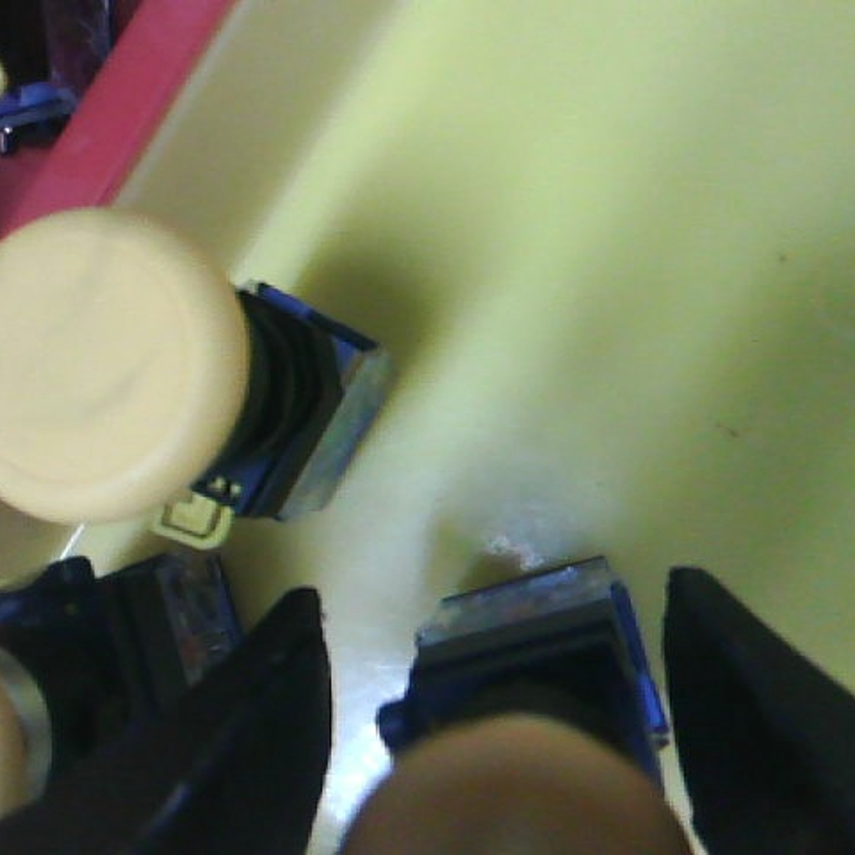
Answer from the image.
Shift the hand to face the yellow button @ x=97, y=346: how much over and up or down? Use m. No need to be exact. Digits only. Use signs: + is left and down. (+0.05, -0.04)
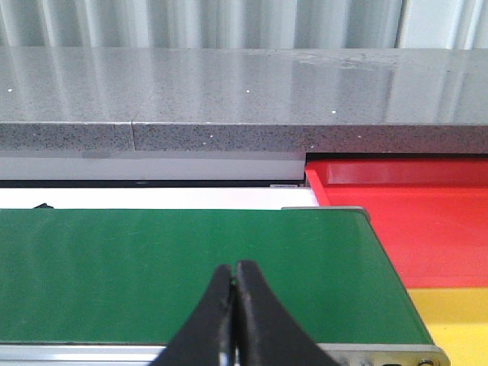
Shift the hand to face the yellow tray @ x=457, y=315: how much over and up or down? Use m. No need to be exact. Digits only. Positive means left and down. (-0.18, +0.15)
